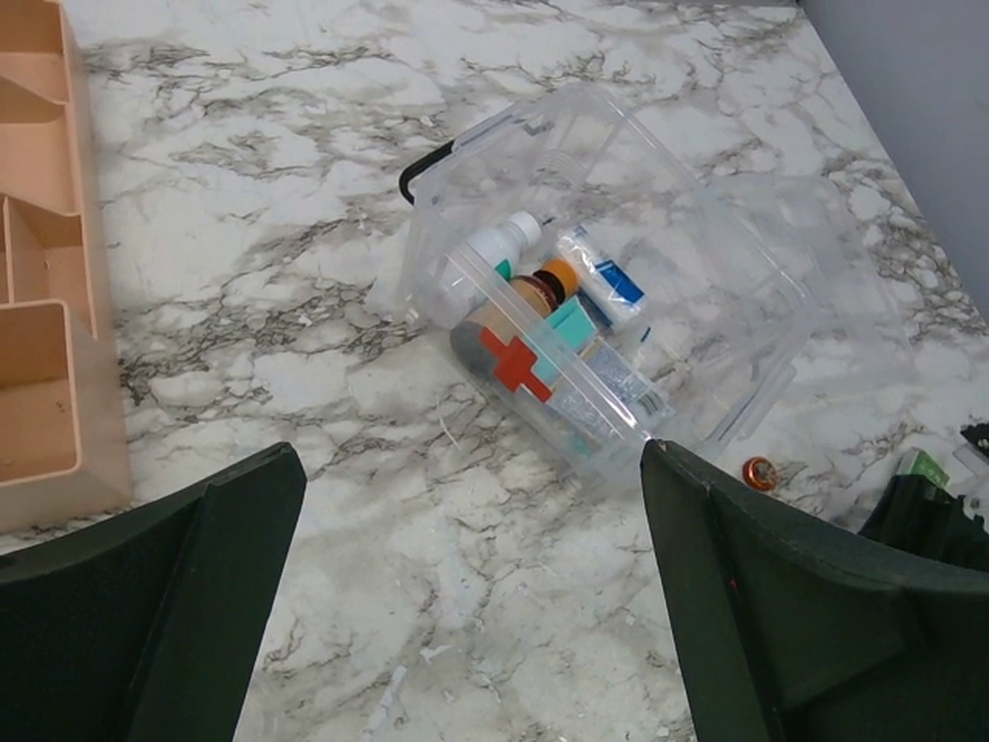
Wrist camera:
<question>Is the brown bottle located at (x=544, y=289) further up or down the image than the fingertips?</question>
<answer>up</answer>
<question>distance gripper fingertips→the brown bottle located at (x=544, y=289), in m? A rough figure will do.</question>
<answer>0.28 m</answer>
